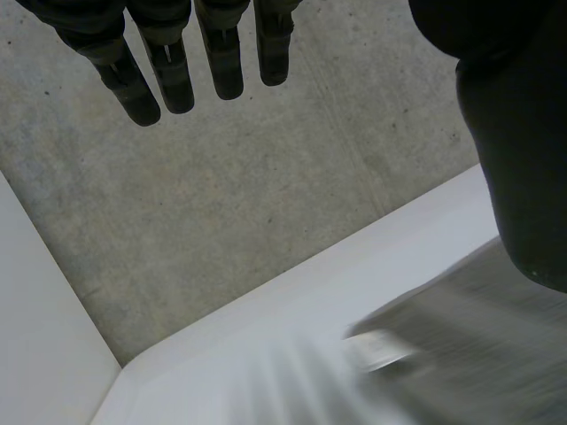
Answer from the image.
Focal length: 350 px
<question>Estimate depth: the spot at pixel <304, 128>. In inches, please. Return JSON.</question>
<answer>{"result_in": 25.8}</answer>
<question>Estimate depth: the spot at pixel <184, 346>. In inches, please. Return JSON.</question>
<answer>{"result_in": 21.1}</answer>
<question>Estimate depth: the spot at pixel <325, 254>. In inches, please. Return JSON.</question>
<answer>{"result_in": 25.0}</answer>
